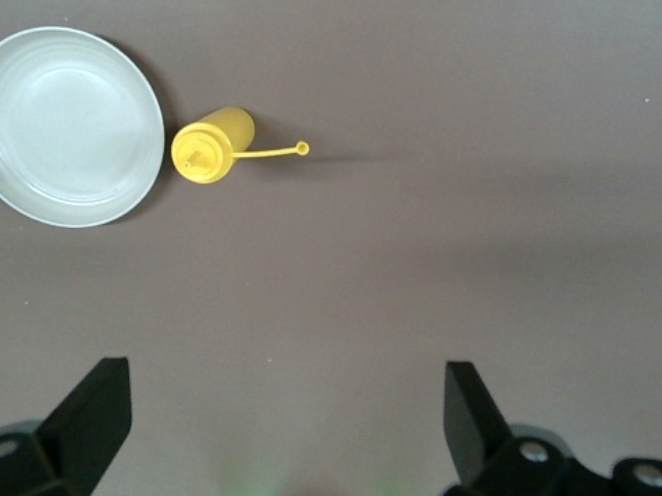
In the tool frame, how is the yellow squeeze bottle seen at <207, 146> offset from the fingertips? Left by 3.0 in, then up by 2.2 in, then forward by 9.6 in.
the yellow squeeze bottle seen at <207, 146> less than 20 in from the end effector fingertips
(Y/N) Y.
